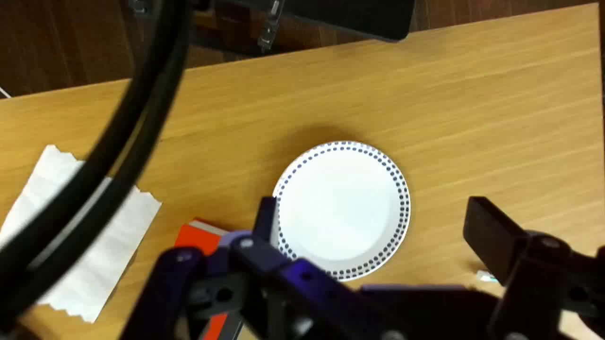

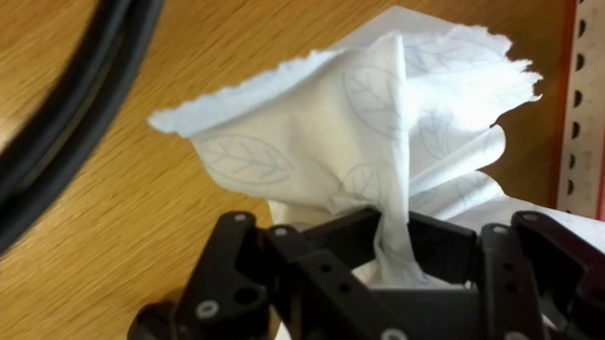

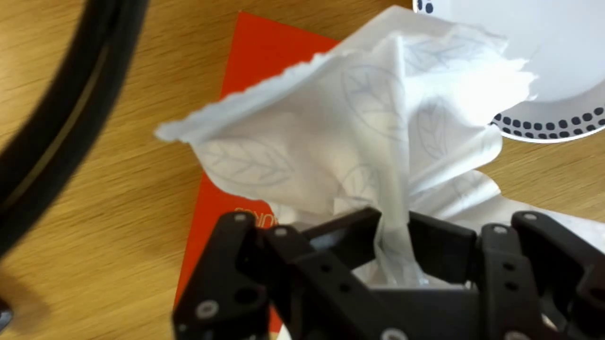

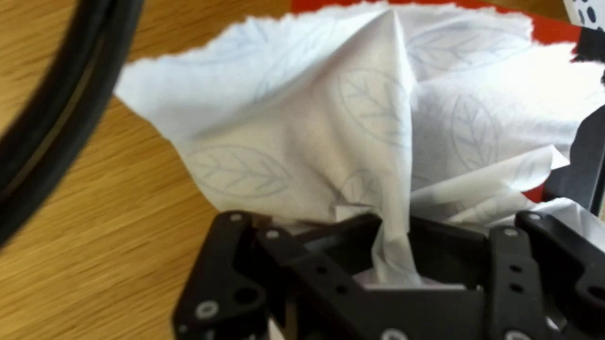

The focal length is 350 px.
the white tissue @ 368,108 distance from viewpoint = 13.8 cm
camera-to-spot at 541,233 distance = 11.2 cm
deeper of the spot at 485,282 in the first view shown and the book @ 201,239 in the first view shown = the spot at 485,282 in the first view shown
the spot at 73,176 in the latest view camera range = 17.4 cm
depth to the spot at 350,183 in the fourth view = 14.4 cm
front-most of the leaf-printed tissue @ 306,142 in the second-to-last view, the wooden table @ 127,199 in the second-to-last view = the leaf-printed tissue
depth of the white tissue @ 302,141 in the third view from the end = 15.1 cm
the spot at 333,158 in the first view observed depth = 62.9 cm
